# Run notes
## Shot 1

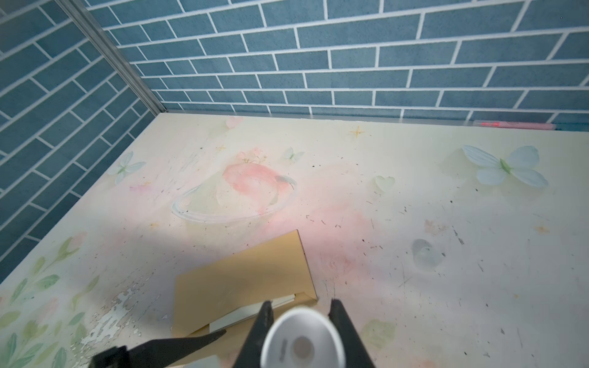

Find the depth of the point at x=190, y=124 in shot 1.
612 mm
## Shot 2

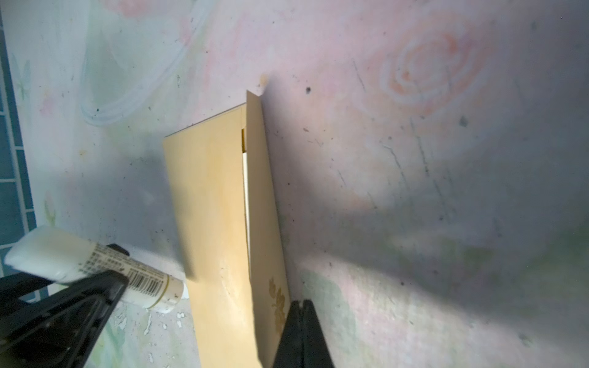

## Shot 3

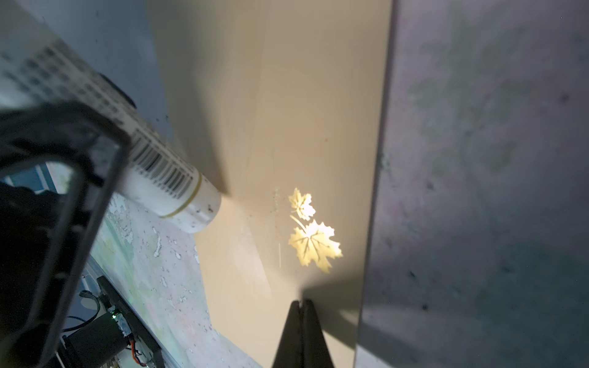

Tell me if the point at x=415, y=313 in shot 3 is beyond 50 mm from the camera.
yes
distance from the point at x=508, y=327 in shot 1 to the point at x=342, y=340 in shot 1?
298 mm
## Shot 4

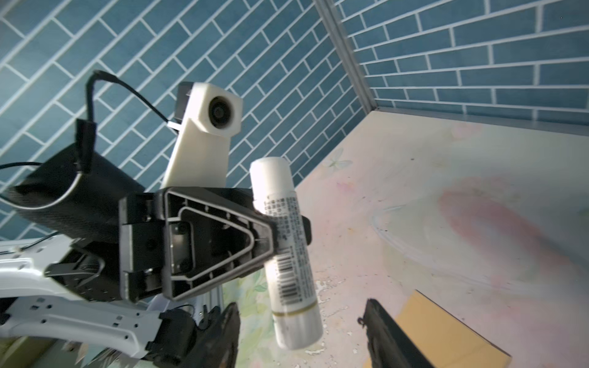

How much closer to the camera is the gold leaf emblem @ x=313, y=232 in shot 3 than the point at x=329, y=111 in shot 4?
634 mm
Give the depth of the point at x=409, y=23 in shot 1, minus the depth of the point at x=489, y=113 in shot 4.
-110 mm
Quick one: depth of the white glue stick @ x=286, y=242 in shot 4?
106 mm
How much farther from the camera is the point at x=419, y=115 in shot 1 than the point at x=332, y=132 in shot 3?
389 mm
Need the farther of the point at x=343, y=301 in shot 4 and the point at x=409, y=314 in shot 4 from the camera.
the point at x=343, y=301 in shot 4
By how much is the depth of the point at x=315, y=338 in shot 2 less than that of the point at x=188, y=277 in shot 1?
282 mm
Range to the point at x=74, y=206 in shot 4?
155 mm
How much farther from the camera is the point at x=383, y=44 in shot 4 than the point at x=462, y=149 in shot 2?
450 mm
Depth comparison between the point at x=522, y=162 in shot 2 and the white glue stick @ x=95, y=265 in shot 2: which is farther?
the white glue stick @ x=95, y=265 in shot 2
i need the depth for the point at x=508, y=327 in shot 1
237 mm
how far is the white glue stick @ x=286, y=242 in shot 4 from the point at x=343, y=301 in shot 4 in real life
324 mm
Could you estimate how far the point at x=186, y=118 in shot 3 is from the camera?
105 mm
